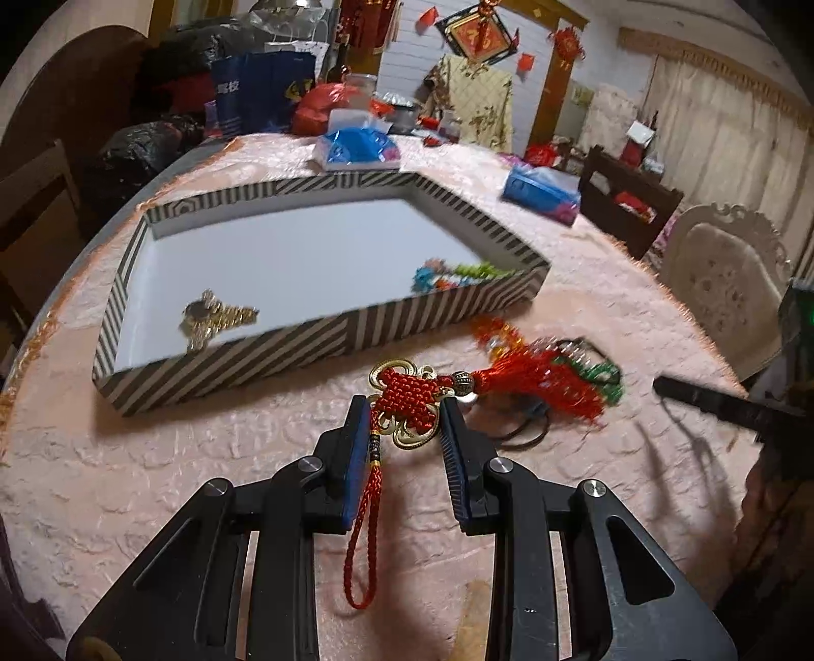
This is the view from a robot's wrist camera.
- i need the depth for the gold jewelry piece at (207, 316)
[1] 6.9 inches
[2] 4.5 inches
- 1
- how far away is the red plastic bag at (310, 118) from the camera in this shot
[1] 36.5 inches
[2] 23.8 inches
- 2
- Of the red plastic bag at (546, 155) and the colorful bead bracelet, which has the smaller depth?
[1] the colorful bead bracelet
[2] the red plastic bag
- 1
